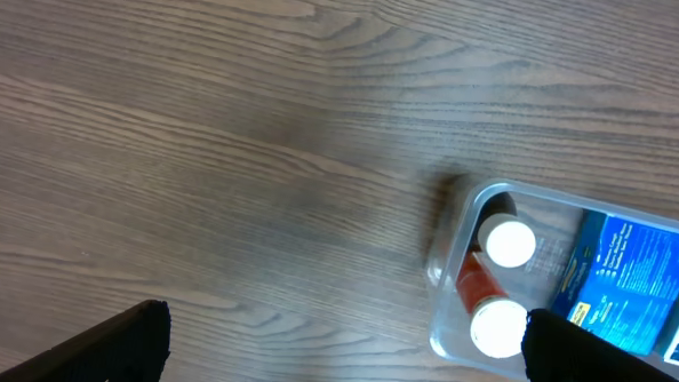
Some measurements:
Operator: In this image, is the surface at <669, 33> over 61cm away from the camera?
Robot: no
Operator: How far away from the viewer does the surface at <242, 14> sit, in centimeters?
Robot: 31.4
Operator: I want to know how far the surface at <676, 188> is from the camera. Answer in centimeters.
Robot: 31.9
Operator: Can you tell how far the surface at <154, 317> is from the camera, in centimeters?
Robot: 8.9
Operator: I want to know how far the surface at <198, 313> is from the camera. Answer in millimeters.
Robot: 371
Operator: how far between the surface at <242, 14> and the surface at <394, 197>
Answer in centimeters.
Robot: 20.5
